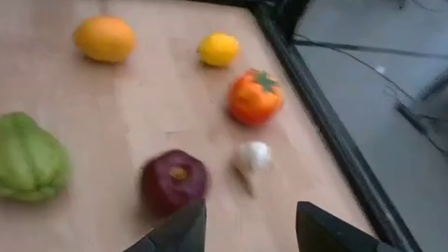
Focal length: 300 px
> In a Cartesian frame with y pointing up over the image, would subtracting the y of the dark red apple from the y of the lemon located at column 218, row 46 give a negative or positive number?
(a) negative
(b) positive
(b)
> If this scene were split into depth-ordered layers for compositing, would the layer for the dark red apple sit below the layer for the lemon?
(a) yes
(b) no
(b)
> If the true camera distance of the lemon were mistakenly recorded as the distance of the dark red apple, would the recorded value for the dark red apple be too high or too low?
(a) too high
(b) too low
(a)
